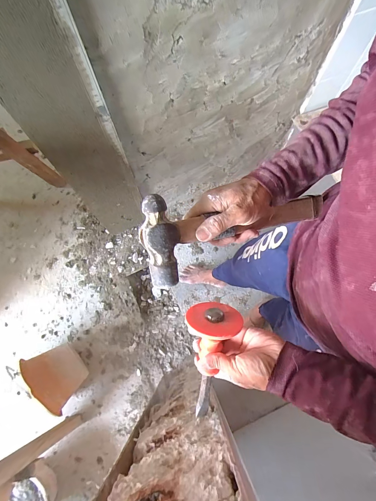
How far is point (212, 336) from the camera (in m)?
0.348
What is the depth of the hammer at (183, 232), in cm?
35.9
